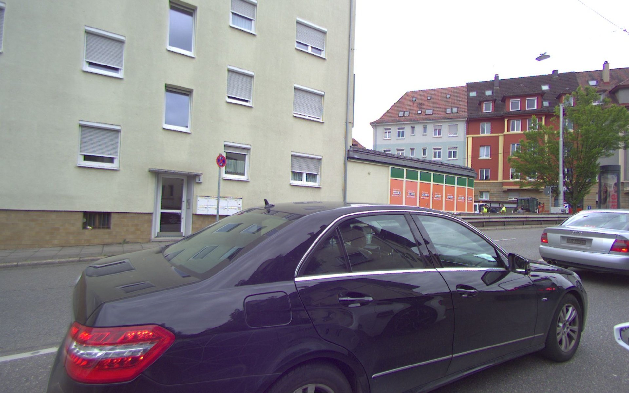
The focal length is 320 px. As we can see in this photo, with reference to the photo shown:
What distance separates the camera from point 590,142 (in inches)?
1078

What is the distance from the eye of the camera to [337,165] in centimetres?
1551

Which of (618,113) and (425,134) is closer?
(618,113)

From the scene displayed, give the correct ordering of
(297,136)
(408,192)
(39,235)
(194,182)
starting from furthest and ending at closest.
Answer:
1. (408,192)
2. (297,136)
3. (194,182)
4. (39,235)

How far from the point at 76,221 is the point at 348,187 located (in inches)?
428

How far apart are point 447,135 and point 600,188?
23.4m

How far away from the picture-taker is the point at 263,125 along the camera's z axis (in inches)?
529

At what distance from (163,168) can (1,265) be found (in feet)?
15.9

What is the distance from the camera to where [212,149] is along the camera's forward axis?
40.3 ft

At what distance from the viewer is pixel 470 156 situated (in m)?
48.1

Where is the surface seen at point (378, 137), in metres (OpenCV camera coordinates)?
(10.17, -9.73, 53.13)

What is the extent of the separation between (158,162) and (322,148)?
6977 mm

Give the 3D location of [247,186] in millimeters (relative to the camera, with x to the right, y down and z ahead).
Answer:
(-2805, -464, 13056)

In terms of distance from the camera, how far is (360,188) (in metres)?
16.3

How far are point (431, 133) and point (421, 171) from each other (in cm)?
3463

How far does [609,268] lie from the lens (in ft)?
18.8

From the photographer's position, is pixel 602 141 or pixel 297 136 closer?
pixel 297 136

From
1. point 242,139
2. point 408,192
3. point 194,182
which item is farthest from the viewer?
point 408,192

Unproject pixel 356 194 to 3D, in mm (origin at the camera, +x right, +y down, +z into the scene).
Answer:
(1981, -223, 16235)

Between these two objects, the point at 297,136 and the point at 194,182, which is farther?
the point at 297,136

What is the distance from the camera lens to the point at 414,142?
2009 inches

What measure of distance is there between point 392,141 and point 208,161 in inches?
1731

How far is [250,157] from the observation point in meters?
13.1
